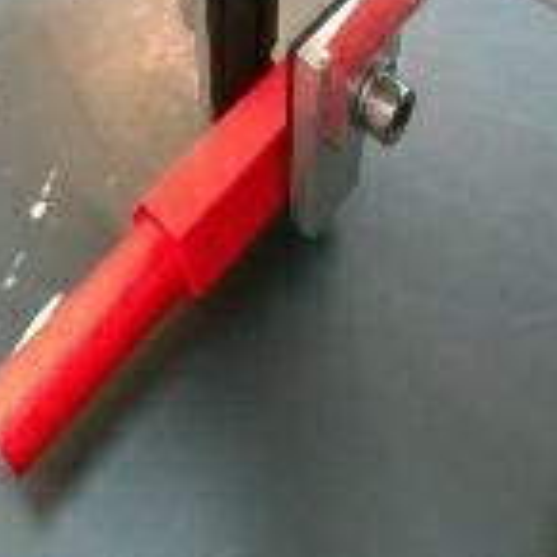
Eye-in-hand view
Input: Depth of the spot at pixel (x=28, y=536) from the viewer? No need to be exact.
Output: 5 in
Input: is the camera less than 20 in away from the spot at pixel (x=547, y=74)
(yes/no)
Output: Yes
Input: I'd like to know how much farther the spot at pixel (x=433, y=24) is than the spot at pixel (x=421, y=410) from where the camera is. No need to be exact.
Output: 2 in
Input: In this picture, how far from the camera is the spot at pixel (x=322, y=272)? No need to be exact.
Output: 6 in
